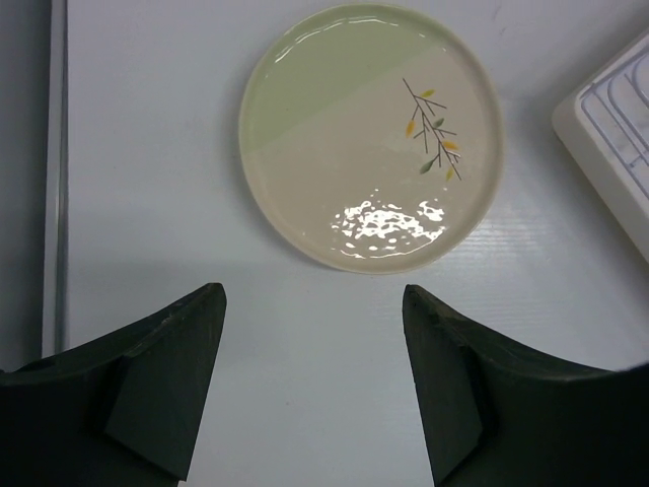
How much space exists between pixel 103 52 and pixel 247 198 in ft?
0.51

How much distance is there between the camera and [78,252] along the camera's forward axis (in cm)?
30.3

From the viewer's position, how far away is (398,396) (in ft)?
1.10

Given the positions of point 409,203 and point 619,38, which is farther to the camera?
point 619,38

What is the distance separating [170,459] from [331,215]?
22.6 cm

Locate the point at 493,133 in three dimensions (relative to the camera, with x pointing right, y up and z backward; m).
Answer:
(0.135, 0.094, -0.321)

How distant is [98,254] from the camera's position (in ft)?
1.00

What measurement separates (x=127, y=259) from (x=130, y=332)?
0.776 ft

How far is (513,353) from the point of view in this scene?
0.08 metres

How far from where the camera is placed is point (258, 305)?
0.32 m

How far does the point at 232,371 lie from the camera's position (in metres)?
0.32

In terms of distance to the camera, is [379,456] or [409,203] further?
[379,456]

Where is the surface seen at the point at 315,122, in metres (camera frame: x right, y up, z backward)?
(-0.009, 0.097, -0.304)

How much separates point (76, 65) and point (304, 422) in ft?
1.09

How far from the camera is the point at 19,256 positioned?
1.002 feet

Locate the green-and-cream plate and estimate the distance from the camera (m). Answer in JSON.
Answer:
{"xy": [357, 162], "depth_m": 0.309}

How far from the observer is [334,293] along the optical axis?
0.33m
